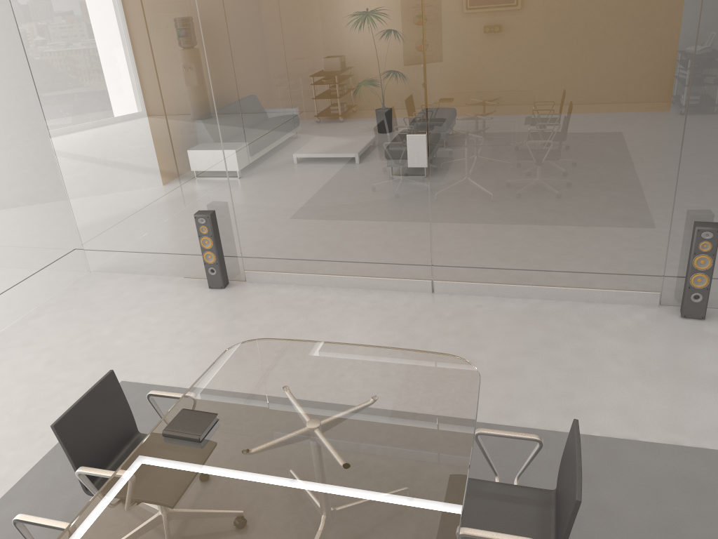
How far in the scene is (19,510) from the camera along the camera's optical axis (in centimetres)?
331

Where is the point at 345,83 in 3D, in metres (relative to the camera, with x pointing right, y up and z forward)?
(-0.10, 1.37, 4.60)

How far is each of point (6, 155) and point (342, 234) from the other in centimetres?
286

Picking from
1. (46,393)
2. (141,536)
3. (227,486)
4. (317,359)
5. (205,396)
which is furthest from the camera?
(46,393)

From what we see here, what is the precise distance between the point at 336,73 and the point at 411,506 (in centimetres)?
333

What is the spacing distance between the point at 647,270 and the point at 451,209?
1499 mm

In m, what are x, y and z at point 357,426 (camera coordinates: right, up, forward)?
(0.00, -0.66, 2.60)

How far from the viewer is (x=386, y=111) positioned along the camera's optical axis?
4.60 meters

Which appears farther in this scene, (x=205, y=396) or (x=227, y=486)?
(x=205, y=396)

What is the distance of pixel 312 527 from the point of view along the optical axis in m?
2.14

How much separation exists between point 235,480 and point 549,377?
2335 mm

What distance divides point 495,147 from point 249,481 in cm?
306

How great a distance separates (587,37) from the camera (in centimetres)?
402

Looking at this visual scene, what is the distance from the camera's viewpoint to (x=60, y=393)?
428 cm

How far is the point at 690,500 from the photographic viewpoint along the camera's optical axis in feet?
9.85

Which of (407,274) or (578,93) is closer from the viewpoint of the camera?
(578,93)

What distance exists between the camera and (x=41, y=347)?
488 centimetres

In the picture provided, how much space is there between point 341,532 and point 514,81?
10.7 feet

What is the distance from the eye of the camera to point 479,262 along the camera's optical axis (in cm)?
492

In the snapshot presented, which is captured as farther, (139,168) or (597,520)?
(139,168)

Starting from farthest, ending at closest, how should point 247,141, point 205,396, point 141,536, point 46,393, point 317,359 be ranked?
point 247,141 > point 46,393 > point 317,359 > point 205,396 > point 141,536

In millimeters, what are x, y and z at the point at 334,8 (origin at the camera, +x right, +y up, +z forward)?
(-176, 1839, 4389)

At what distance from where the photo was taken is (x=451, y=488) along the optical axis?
2248 millimetres
